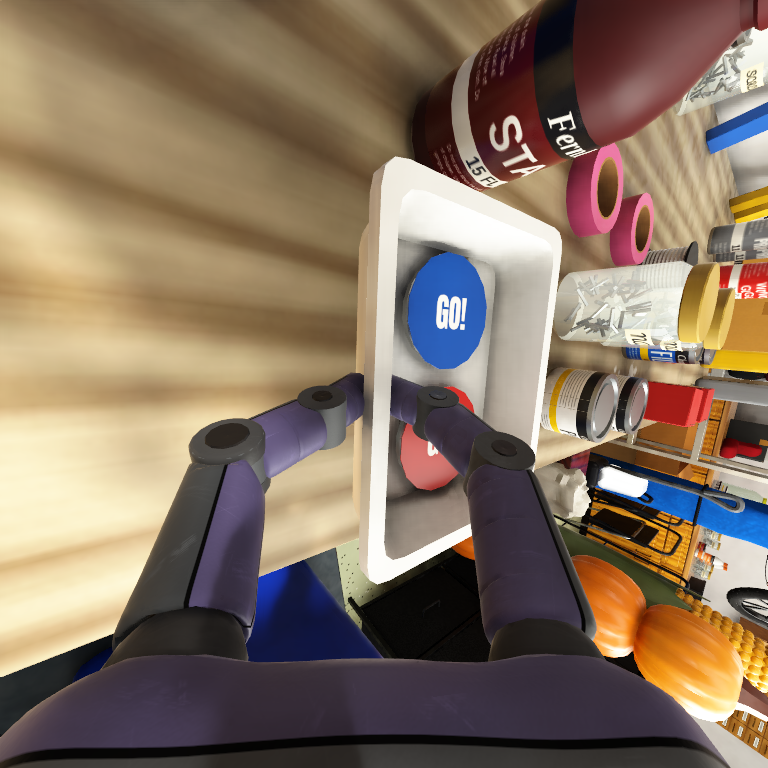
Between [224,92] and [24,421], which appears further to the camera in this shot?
[224,92]

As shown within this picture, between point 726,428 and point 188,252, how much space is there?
3.947 metres

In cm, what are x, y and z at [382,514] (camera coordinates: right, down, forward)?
(-0.1, 5.4, 12.9)

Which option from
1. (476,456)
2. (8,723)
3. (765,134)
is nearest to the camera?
(476,456)

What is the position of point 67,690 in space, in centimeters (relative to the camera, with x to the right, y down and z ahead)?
(-3.6, 3.4, 3.5)

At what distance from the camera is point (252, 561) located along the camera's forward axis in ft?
0.204

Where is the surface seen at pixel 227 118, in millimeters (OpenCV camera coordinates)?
(-73, -123, 145)

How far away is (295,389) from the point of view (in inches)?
7.40

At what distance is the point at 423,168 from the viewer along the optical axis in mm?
114

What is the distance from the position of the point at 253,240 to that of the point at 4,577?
17.7 centimetres

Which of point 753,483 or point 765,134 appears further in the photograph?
point 753,483

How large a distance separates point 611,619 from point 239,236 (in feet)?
5.331

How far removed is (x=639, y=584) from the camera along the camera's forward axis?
1406 mm

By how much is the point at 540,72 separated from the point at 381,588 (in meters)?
1.988

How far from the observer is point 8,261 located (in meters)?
0.113

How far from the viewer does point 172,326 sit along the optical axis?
0.146 m

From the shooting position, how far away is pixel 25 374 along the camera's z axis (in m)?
0.120

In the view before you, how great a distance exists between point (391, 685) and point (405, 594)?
1.897 metres

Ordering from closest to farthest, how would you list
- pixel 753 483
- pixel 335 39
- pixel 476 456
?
pixel 476 456 < pixel 335 39 < pixel 753 483

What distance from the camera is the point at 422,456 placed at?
17.1 centimetres

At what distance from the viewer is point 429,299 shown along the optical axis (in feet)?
0.512

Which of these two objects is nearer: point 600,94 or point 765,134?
point 600,94

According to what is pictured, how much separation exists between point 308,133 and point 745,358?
4.414 ft
